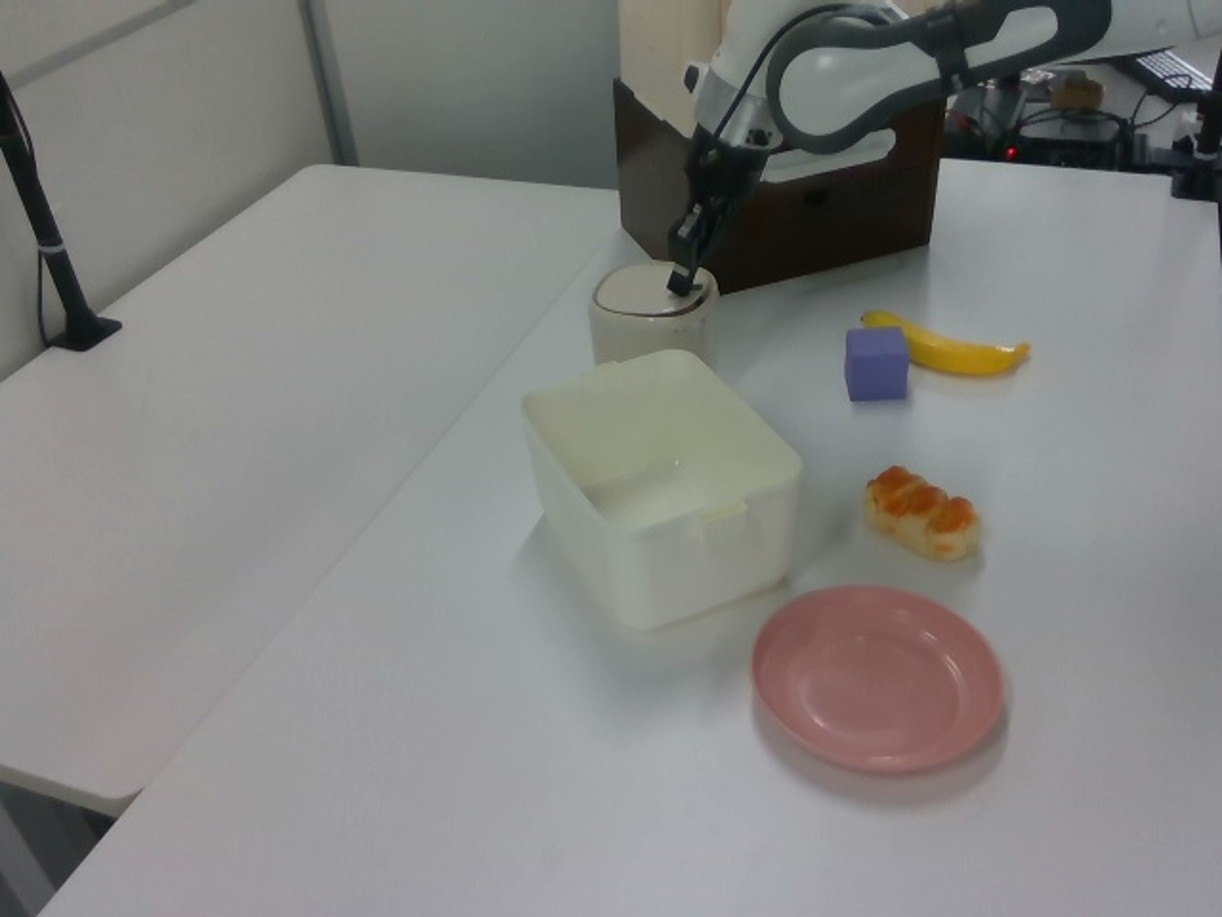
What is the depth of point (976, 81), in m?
0.878
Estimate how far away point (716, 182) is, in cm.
109.0
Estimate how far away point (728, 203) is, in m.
1.147
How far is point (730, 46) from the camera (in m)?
1.028
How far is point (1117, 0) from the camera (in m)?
0.838
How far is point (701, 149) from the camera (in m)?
1.086
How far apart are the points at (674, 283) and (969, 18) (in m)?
0.411
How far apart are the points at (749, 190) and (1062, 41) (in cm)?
32.7
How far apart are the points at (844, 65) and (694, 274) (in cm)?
32.0
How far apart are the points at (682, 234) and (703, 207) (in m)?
0.033
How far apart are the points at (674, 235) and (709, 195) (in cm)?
4.9
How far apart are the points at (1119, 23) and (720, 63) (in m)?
0.336
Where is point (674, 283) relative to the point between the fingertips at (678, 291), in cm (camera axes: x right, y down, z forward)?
-0.5, -0.5, -1.7
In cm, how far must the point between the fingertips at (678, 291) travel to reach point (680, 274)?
3.0
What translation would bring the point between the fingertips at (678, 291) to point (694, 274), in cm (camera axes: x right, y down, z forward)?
1.4, -1.4, -2.4
